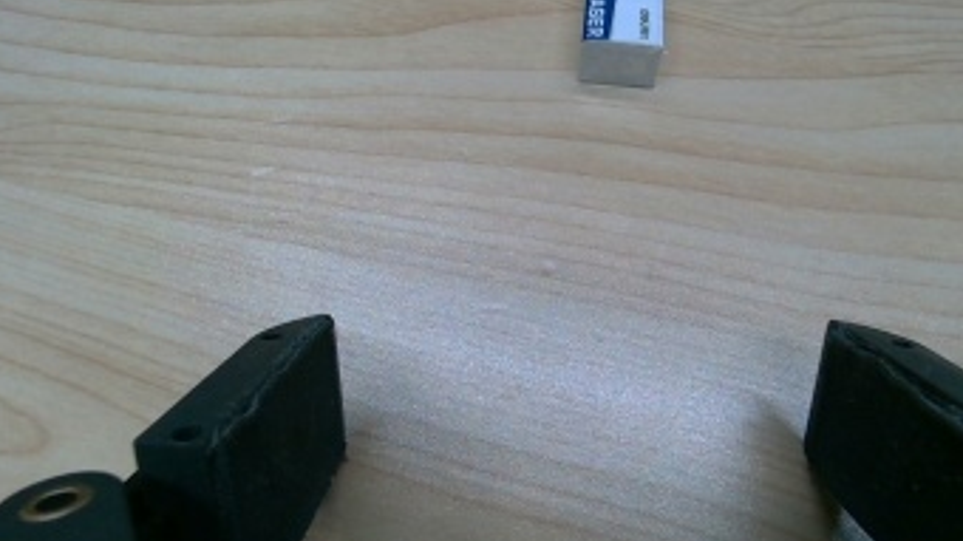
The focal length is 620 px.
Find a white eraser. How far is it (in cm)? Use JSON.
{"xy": [635, 43], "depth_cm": 13.0}
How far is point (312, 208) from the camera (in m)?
0.124
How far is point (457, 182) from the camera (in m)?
0.127
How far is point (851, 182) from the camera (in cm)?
12.8
